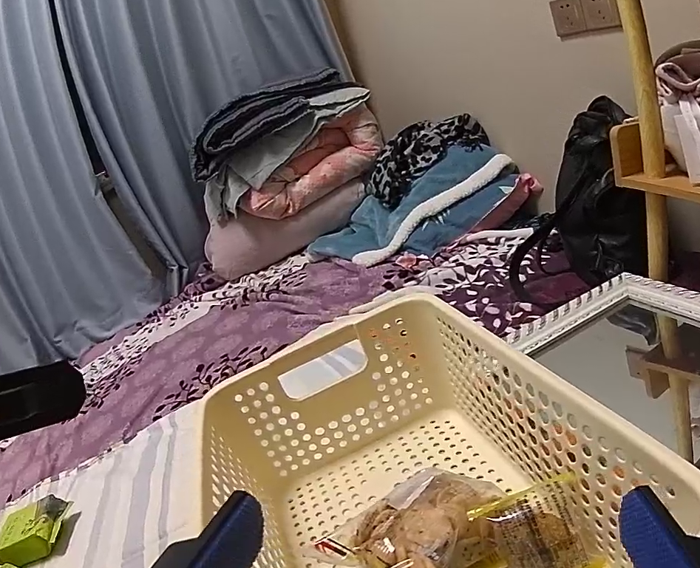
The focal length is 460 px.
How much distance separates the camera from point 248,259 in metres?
1.384

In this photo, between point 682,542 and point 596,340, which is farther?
point 596,340

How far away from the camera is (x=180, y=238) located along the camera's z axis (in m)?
1.583

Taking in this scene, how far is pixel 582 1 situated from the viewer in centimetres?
68.4

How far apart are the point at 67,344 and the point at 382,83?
1468 mm

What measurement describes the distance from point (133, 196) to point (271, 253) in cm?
56.1

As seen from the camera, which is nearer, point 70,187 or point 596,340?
point 596,340

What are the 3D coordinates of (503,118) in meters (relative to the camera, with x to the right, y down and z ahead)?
(0.370, -0.440, 1.076)

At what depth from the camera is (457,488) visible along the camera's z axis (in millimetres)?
215

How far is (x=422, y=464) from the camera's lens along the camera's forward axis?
316 millimetres

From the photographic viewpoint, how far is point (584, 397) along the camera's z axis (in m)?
0.174

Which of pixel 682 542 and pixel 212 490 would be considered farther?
pixel 212 490

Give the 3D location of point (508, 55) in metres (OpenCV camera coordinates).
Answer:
(0.343, -0.566, 0.953)

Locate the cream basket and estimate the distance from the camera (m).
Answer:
(325, 468), 0.351 m

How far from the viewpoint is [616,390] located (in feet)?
1.091

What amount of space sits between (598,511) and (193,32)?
74.12 inches

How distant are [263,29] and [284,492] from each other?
5.746 ft

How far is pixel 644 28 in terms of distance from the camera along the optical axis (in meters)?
0.371
